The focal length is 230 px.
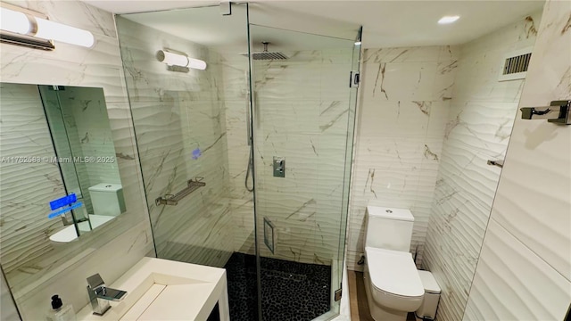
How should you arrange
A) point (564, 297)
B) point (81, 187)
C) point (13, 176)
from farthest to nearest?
point (81, 187) > point (13, 176) > point (564, 297)

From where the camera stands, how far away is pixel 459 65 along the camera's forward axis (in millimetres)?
1891

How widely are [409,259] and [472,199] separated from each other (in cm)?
82

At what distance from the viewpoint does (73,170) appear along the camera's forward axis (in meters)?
1.06

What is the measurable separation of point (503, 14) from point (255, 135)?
1.71 meters

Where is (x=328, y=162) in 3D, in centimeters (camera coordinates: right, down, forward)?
(42, 2, 222)

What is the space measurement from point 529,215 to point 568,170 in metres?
0.16

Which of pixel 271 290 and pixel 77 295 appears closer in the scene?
pixel 77 295

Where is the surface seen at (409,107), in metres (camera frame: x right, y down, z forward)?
(1.12, -0.48, 2.07)

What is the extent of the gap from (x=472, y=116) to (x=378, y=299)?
1543 mm

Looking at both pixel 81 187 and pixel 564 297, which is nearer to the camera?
pixel 564 297

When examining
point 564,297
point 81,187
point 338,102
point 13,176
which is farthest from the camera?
point 338,102

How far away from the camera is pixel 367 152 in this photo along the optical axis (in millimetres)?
2232

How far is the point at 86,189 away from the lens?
1.12 m

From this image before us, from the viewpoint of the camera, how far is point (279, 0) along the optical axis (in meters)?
1.05

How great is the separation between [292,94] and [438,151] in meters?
1.44

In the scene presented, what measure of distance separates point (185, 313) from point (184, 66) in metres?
1.55

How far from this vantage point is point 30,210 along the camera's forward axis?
908mm

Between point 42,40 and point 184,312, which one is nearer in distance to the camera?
point 42,40

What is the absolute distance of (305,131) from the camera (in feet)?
7.14

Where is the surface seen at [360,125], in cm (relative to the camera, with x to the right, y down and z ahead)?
(72, -33, 219)

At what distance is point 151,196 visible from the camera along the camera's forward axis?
1.57m

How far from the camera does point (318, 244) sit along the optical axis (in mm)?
2418
